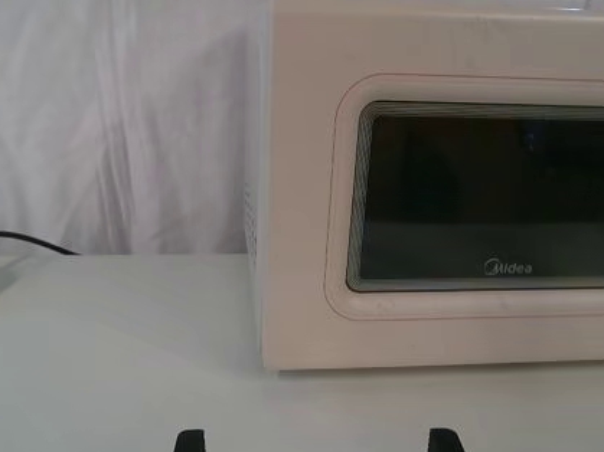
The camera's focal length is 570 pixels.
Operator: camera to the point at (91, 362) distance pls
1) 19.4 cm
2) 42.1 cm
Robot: 2)
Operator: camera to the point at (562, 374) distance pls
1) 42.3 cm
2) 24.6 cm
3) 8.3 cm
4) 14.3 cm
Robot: 1)
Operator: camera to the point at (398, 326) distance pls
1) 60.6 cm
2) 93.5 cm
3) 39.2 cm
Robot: 3)
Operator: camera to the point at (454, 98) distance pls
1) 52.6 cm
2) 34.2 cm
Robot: 2)
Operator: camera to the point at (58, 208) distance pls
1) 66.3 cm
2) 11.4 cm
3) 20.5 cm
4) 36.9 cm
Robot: 1)
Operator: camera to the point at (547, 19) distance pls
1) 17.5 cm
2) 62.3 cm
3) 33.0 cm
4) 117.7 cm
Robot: 3)
